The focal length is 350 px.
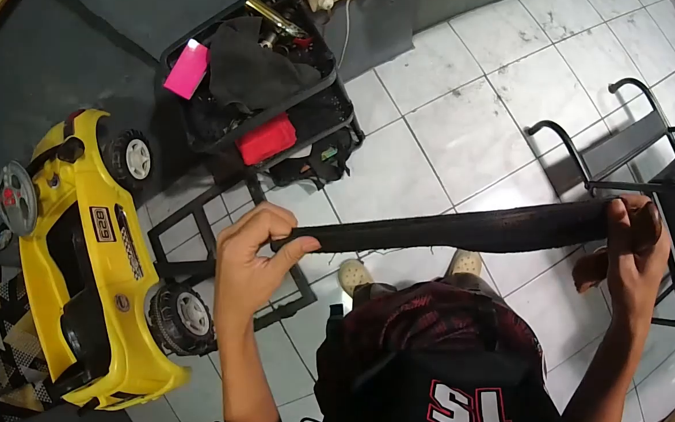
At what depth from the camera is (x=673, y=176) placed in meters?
0.573

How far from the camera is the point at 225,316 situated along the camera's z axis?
0.309 metres

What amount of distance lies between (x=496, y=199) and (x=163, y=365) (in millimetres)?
1154

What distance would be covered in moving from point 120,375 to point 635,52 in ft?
7.022

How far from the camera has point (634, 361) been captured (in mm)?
227

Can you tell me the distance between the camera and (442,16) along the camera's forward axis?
47.80 inches

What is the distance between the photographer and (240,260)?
29.3 cm

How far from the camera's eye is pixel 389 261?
4.155 ft

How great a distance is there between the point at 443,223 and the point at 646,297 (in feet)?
0.661

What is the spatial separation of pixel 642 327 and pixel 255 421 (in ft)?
1.306

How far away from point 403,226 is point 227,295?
0.166 m

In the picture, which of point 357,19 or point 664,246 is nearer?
point 664,246

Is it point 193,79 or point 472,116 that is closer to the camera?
point 193,79

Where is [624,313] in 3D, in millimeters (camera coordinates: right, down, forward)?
(251, 96, 228)

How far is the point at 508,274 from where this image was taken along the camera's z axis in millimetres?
1131

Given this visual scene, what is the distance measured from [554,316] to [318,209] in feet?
3.229

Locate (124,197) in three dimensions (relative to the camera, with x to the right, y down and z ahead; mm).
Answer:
(-485, -25, 696)

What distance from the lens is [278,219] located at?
0.970ft

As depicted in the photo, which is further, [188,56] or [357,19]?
[357,19]

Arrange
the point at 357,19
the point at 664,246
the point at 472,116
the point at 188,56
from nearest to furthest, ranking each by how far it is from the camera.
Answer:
the point at 664,246
the point at 188,56
the point at 357,19
the point at 472,116

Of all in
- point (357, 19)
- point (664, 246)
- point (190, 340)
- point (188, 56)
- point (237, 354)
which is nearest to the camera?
point (664, 246)

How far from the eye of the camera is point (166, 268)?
1418 millimetres

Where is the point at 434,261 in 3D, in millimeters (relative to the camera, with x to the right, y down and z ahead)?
(338, 178, 1203)
